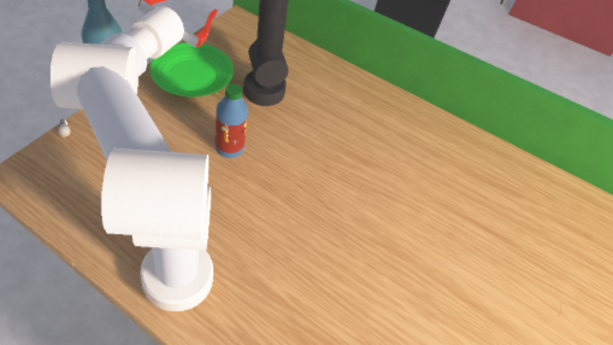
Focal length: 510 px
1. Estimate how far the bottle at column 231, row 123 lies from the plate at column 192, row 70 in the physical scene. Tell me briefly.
About 29.2 centimetres apart.
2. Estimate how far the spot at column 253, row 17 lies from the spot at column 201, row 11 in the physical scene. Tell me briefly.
About 144.4 centimetres apart.
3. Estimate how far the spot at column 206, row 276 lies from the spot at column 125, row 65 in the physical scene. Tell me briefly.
About 36.3 centimetres apart.
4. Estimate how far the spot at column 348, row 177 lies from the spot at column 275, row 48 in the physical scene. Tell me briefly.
About 30.1 centimetres apart.
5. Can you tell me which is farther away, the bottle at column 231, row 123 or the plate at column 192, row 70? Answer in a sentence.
The farther one is the plate.
